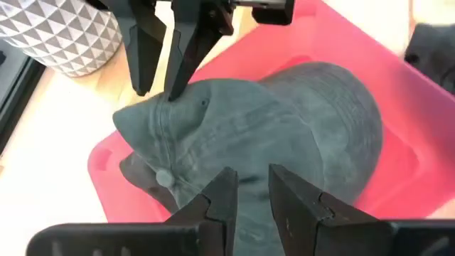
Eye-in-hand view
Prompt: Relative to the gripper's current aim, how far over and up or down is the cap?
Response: Right 3.2 centimetres and up 1.1 centimetres

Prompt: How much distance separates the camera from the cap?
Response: 14.7 centimetres

